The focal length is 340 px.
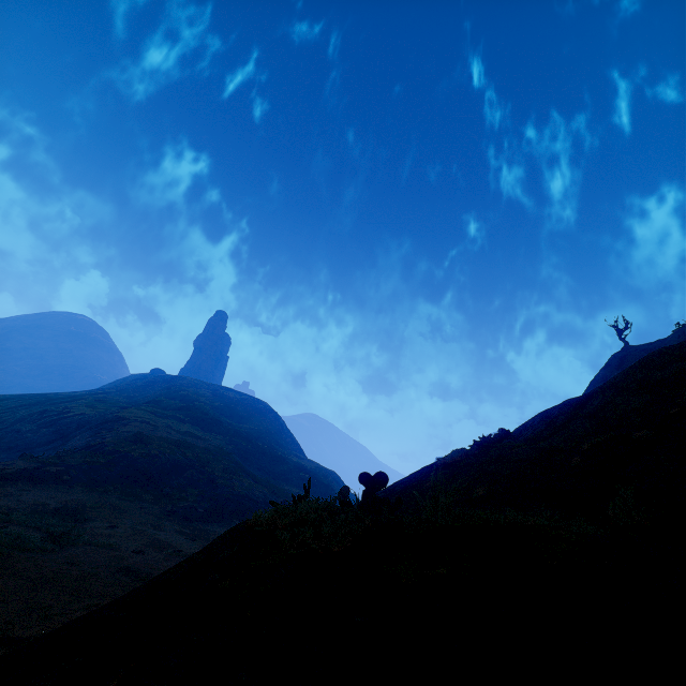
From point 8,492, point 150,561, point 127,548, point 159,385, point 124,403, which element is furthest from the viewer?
point 159,385

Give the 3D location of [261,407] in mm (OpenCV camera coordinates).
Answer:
(-18826, 14889, 78750)

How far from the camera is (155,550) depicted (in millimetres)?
14500

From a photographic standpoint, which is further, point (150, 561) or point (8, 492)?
point (8, 492)

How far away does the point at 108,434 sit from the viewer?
3531cm

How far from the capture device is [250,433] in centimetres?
6281

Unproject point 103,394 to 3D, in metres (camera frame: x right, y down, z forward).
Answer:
(-45.79, 9.94, 65.56)

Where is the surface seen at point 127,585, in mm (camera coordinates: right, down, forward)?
(-5805, 6525, 9219)

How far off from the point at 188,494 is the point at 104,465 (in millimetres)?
6738

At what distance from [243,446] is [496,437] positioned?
176 feet

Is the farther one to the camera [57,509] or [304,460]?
[304,460]

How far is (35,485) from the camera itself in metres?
21.9

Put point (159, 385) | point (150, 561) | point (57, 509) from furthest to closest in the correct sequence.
1. point (159, 385)
2. point (57, 509)
3. point (150, 561)

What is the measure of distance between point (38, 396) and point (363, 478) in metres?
81.5

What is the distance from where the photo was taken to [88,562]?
35.0ft

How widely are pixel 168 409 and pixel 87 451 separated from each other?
99.9 ft

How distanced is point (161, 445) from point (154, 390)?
41.5 meters

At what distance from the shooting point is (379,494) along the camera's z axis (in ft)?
31.7

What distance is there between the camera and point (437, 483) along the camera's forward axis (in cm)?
326

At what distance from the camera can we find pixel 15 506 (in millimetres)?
17250

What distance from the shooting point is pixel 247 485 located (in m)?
35.9

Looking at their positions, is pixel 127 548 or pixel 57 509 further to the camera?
pixel 57 509

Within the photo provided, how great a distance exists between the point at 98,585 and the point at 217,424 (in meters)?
53.1
